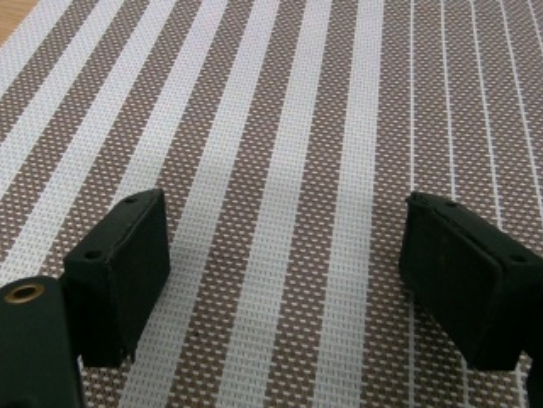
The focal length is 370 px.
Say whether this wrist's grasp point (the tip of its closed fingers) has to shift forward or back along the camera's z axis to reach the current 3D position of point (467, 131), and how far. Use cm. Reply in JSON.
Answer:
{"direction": "forward", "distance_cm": 2.2}

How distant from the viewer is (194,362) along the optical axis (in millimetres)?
92

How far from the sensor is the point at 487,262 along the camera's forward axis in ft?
0.21

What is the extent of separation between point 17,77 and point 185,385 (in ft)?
0.42

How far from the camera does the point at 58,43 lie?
0.15 m

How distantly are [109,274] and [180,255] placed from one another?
0.144ft

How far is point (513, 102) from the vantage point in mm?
142

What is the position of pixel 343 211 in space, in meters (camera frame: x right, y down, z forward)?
(0.022, 0.002, 0.116)

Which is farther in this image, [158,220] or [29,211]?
[29,211]

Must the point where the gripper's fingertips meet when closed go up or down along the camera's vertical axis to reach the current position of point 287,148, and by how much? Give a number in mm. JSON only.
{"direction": "up", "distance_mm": 25}

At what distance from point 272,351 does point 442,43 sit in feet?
0.46

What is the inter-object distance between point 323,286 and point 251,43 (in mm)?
103

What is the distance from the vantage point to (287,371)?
0.09m

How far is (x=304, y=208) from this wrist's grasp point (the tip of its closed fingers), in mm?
9

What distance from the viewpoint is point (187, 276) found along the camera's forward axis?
103 millimetres

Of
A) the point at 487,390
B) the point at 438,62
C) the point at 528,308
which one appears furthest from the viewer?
the point at 438,62

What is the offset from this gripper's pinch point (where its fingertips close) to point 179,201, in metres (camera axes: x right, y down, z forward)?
(-0.033, -0.007, 0.001)

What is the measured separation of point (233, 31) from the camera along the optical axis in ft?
0.51

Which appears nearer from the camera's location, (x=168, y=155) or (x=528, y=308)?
(x=528, y=308)

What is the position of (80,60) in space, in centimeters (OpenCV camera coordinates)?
(-7.5, -5.7, 14.2)

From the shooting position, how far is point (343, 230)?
11.2cm

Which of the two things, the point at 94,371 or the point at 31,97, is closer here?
the point at 94,371

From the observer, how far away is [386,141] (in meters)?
0.13

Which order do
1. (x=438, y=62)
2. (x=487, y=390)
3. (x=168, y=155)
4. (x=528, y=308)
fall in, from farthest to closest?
(x=438, y=62)
(x=168, y=155)
(x=487, y=390)
(x=528, y=308)

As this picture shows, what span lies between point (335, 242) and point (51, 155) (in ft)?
0.32

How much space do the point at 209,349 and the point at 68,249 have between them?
0.05m

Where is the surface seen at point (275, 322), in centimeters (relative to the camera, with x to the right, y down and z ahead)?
(0.1, 3.1, 9.8)
